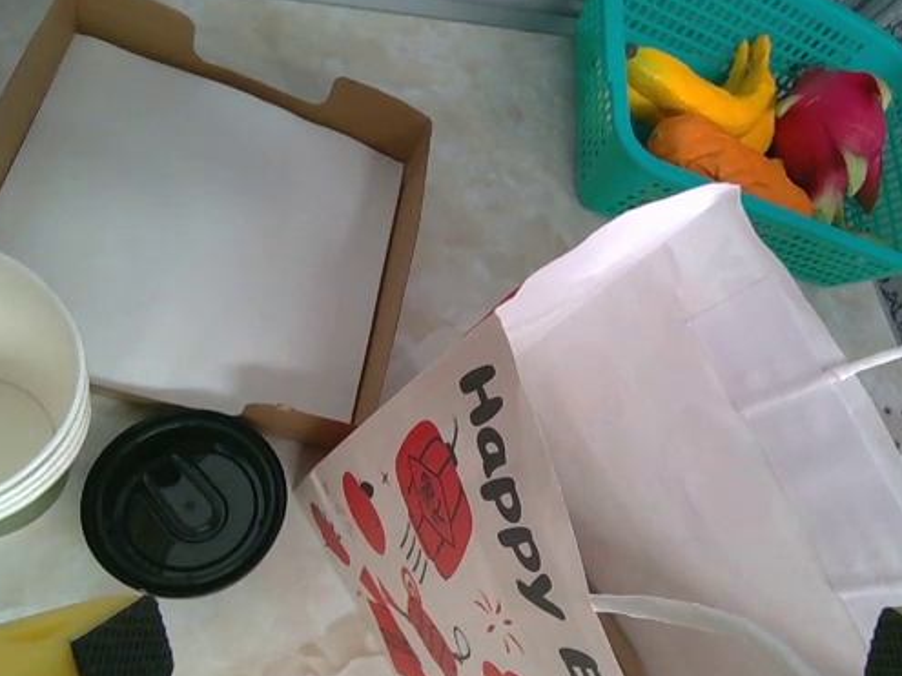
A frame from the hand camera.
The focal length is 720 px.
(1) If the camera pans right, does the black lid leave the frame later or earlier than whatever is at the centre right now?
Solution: earlier
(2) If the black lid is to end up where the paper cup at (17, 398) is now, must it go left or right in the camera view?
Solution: left
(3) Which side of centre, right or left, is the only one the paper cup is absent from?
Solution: right
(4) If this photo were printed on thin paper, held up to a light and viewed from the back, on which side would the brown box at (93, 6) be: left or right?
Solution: right
